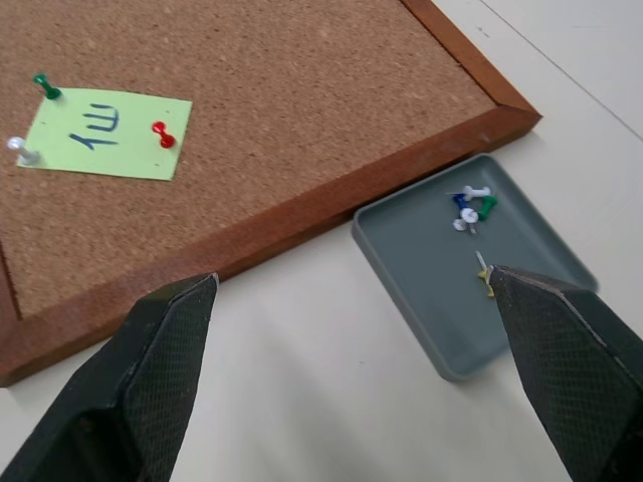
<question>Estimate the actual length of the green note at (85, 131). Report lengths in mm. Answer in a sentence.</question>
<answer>Based on the photo, the length of the green note at (85, 131) is estimated at 75 mm.</answer>
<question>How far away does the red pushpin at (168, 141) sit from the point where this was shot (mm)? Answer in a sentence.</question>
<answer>The red pushpin at (168, 141) appears at a camera distance of 195 mm.</answer>
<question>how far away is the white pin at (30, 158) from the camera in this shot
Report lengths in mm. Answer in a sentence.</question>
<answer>The white pin at (30, 158) appears at a camera distance of 187 mm.</answer>
